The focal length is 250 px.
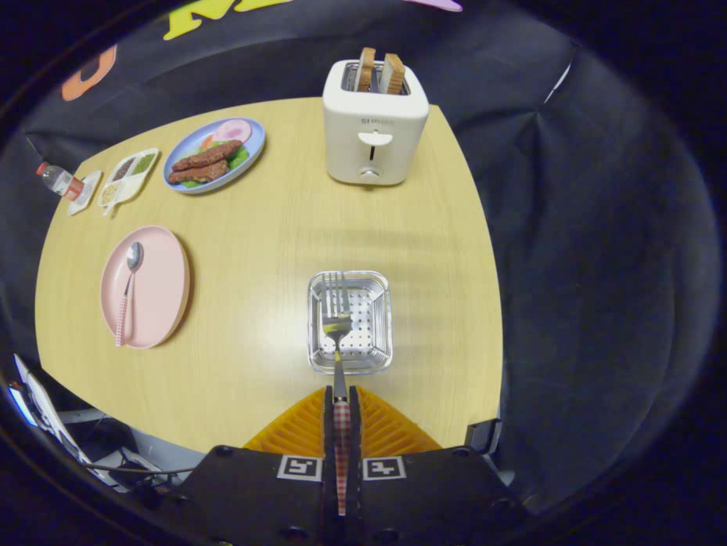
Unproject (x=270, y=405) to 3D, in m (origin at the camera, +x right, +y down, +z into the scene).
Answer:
(-0.119, 0.196, 0.267)

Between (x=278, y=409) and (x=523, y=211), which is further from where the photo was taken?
(x=523, y=211)

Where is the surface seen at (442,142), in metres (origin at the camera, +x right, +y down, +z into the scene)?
(0.166, -0.309, 0.435)

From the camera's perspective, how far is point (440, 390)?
0.290m

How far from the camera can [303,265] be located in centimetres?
33.2

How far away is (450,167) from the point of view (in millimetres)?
417

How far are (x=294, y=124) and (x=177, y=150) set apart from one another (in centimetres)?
25.1

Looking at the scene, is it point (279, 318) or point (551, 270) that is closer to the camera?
point (279, 318)

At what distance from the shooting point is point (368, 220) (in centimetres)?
36.5

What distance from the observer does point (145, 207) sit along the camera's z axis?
331 millimetres

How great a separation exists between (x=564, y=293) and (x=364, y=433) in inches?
28.92

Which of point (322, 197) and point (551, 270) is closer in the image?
point (322, 197)

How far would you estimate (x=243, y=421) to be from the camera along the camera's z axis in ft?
0.837

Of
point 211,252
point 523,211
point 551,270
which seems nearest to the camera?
point 211,252

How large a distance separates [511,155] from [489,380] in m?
0.765

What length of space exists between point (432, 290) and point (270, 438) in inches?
11.75

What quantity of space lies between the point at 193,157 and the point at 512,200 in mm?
887

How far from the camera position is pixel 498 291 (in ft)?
1.148

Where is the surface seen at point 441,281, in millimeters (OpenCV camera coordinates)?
(110, 13, 344)

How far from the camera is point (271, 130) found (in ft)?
1.315

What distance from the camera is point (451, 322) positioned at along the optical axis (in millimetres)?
325

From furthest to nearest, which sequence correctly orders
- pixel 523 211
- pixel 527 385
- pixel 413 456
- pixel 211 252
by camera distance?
pixel 523 211, pixel 527 385, pixel 211 252, pixel 413 456

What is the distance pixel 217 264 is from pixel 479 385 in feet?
1.388
